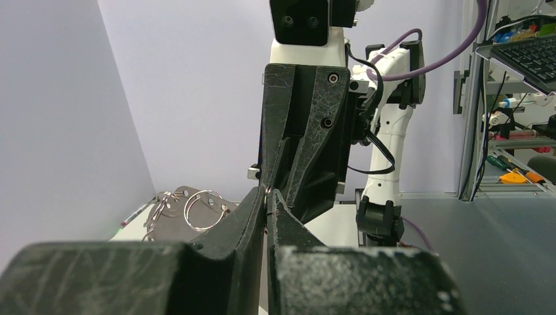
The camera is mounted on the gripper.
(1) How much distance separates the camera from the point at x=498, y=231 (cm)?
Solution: 65.5 cm
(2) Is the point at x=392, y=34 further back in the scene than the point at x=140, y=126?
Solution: no
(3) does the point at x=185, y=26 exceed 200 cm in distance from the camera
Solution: no
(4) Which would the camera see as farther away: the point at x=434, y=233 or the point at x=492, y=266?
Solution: the point at x=434, y=233
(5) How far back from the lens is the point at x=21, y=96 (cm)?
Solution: 64.7 cm
